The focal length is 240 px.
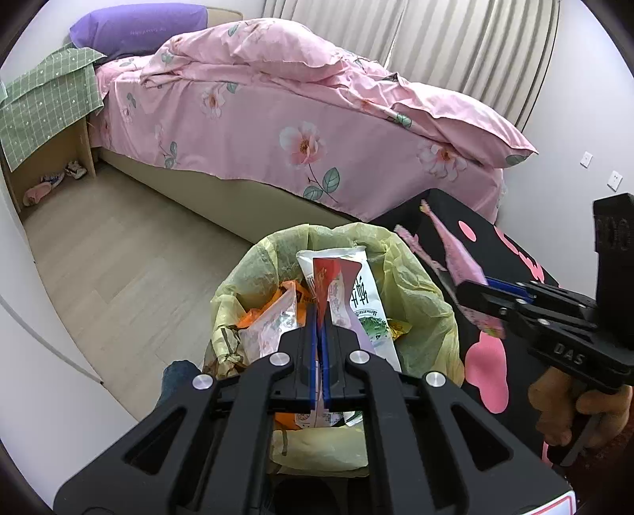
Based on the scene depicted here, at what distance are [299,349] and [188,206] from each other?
0.939 meters

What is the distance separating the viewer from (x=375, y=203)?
556 mm

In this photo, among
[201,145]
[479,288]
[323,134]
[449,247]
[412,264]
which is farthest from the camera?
[201,145]

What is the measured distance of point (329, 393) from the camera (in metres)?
0.066

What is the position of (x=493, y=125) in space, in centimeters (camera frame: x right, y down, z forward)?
(36.0, -25.6, 33.8)

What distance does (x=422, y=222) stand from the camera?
38.3 centimetres

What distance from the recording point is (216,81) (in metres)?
0.502

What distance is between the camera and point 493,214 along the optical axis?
458 mm

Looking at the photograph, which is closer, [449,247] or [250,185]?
[449,247]

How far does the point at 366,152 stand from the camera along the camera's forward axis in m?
0.490

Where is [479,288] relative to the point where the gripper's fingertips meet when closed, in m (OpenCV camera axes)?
(0.109, -0.011, 0.002)

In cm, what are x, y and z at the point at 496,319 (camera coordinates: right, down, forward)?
(12.1, 4.4, 12.4)

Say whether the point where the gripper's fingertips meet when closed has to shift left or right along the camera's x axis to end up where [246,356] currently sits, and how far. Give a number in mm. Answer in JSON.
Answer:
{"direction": "left", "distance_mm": 46}

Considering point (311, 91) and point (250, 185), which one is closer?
point (311, 91)

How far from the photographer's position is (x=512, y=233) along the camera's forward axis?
1288 mm

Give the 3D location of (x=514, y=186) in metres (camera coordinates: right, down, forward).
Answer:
(1.607, -0.537, 1.413)

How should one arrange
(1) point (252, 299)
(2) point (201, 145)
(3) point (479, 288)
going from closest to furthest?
(3) point (479, 288)
(1) point (252, 299)
(2) point (201, 145)

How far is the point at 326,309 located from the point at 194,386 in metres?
0.069

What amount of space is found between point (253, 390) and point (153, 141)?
999 millimetres

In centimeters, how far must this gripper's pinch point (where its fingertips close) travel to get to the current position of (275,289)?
9.3

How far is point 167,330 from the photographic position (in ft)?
1.968

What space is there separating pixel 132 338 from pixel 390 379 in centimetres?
76.8

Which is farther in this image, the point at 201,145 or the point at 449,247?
the point at 201,145

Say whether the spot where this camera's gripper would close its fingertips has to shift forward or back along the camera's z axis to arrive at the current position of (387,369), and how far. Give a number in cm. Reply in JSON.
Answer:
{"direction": "back", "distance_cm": 6.0}

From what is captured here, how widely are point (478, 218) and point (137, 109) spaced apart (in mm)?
1163

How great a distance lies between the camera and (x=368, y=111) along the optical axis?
1.431 ft

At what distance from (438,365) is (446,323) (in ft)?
0.155
